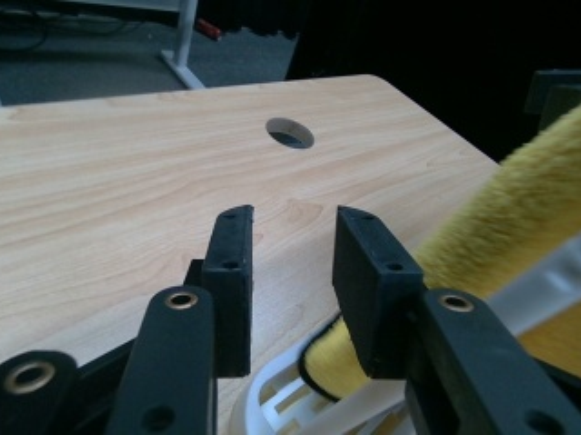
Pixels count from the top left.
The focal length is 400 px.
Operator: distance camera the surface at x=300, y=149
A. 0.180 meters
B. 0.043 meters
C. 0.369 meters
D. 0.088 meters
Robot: C
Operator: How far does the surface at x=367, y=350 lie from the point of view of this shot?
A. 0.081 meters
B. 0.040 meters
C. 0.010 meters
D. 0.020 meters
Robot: A
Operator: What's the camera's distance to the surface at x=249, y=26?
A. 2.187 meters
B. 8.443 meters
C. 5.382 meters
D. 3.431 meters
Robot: A
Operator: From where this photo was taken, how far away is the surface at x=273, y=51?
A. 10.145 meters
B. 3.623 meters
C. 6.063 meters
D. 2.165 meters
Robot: D
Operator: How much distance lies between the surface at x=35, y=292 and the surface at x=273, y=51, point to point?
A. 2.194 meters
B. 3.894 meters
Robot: A
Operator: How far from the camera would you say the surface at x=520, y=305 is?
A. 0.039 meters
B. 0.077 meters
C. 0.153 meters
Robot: B
